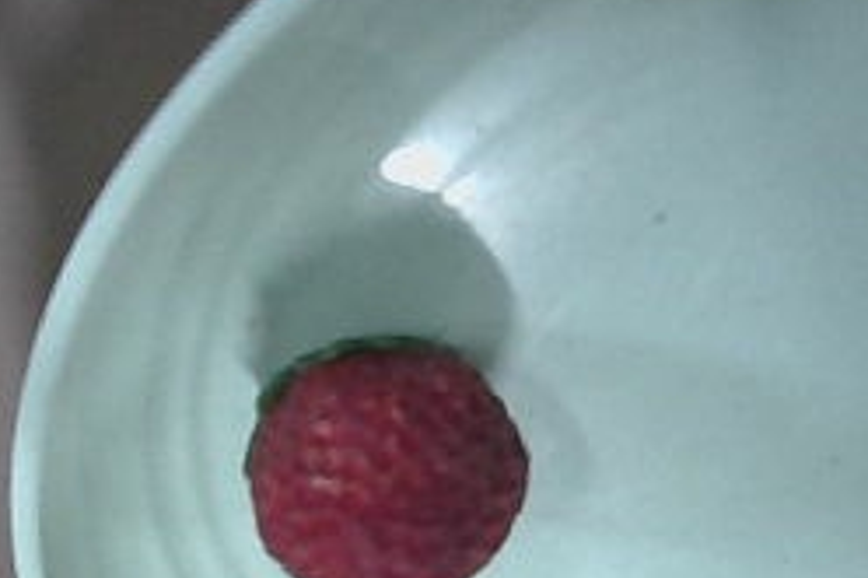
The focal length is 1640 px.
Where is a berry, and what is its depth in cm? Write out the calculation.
Location: (390, 453)
Endpoints: (282, 372), (478, 567)
Size in pixels = √((478 − 282)² + (567 − 372)²) = 276 px
True size ≈ 3.2 cm
Depth = focal length × true size / size in pixels = 1640 × 3.2 / 276 = 19.0 cm
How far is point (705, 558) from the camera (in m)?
0.22
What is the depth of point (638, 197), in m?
0.18
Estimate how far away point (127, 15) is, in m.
0.17
